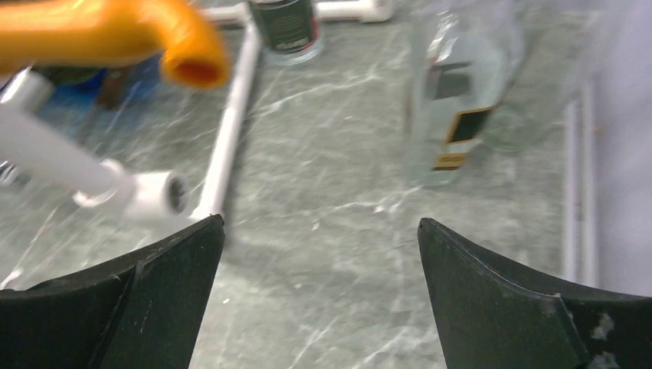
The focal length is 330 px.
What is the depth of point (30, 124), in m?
0.166
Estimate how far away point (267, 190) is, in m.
0.408
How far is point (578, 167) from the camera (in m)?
0.389
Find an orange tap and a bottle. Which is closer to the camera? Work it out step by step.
Orange tap: at (58, 32), depth: about 10.8 cm
Bottle: at (286, 21), depth: about 41.9 cm
Compare the depths: 10.8 < 41.9
Answer: orange tap
